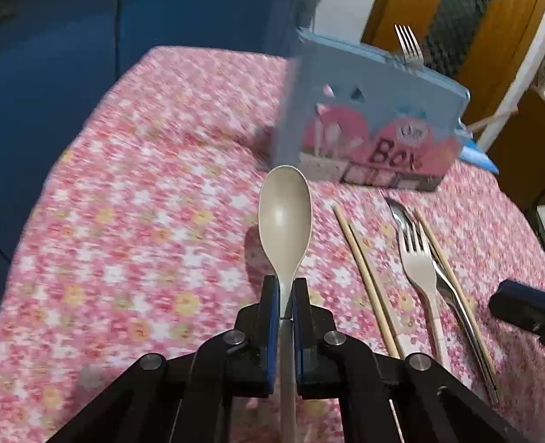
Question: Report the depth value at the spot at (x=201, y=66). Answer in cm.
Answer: 34.9 centimetres

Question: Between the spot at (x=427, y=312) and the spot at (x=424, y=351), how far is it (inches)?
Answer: 1.1 inches

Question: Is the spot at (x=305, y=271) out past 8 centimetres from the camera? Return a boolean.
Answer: True

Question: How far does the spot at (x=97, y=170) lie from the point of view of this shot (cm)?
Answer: 18.2 centimetres

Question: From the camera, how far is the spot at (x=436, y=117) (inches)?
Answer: 7.2 inches

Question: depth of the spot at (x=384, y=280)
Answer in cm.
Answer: 16.9 centimetres

